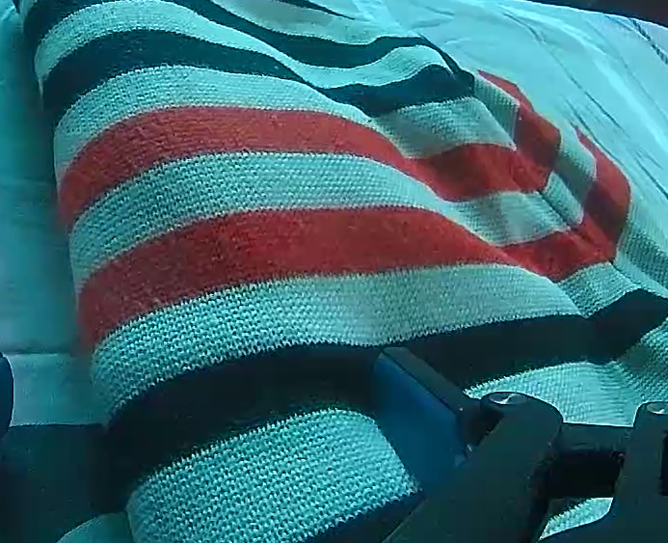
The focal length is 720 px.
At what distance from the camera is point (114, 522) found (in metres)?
0.153

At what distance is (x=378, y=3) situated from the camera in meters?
0.402

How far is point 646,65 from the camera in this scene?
57.9cm

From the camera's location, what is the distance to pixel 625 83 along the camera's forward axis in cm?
52.7
